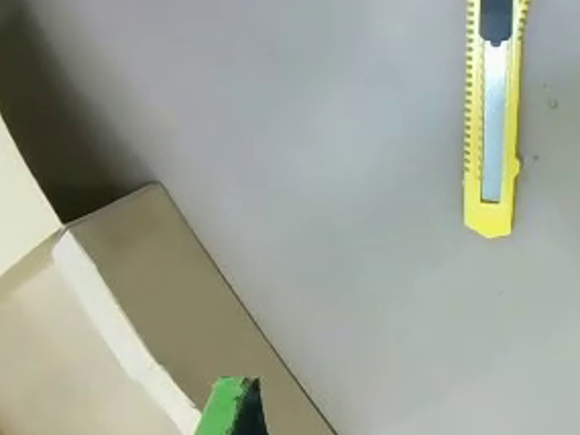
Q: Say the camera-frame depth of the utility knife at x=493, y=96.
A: 31.5 cm
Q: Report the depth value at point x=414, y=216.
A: 35.0 cm
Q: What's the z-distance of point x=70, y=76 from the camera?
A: 39.3 cm
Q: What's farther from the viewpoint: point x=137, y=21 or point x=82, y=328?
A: Point x=82, y=328
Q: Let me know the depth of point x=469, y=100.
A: 32.1 cm
